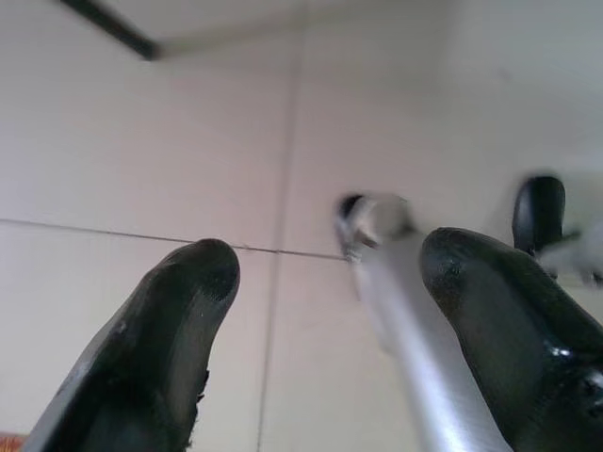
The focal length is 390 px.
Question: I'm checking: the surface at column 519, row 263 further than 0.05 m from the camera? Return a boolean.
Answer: true

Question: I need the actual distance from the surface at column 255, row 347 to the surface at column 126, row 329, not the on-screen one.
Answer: It's about 0.619 m.

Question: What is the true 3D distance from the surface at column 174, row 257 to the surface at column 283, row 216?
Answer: approx 0.546 m

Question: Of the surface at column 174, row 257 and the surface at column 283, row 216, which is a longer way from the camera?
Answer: That would be the surface at column 283, row 216.

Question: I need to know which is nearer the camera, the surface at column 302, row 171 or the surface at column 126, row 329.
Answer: Going with the surface at column 126, row 329.

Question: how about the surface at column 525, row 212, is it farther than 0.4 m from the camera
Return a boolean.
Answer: true

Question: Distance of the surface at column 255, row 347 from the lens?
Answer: 0.650 m or so.

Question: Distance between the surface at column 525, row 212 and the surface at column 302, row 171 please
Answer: Looks like 0.360 m.

